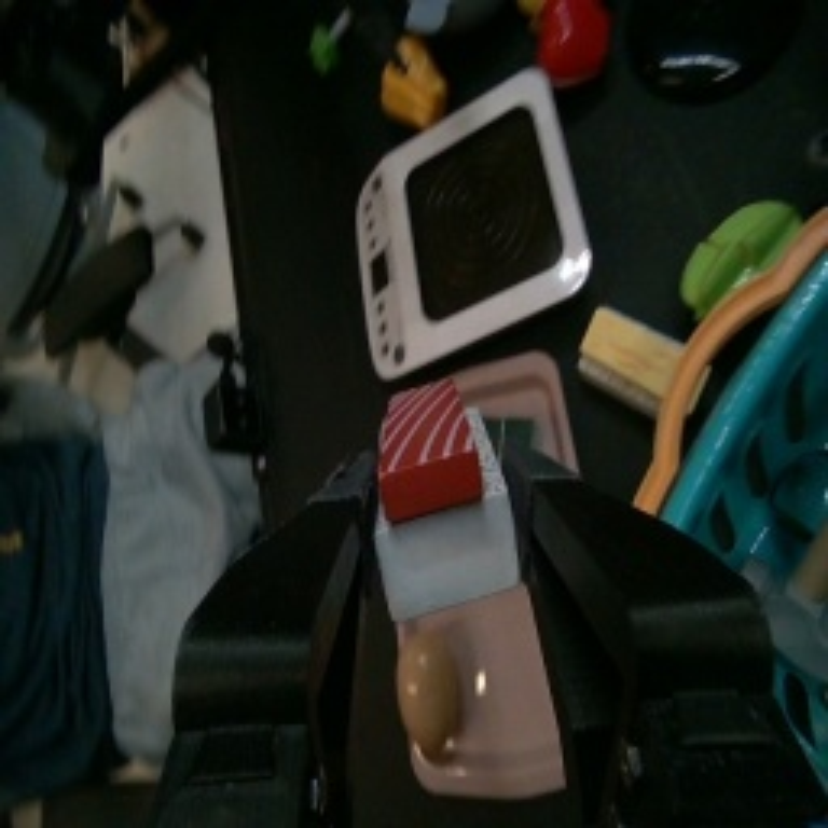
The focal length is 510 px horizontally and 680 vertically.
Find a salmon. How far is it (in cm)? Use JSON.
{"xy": [431, 496], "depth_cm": 11.0}
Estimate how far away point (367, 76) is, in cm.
51.2
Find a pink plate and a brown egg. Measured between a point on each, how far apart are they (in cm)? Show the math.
Pink plate: pixel (486, 722), depth ≈ 34.4 cm
Brown egg: pixel (438, 690), depth ≈ 32.7 cm
Gap in the image plane ≈ 4.1 cm
Depth gap = 34.4 - 32.7 = 1.7 cm
Straight-line distance = √(gap in the image plane² + depth gap²) = √(4.1² + 1.7²) = 4.4 cm
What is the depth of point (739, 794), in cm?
6.4
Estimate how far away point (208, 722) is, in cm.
7.1
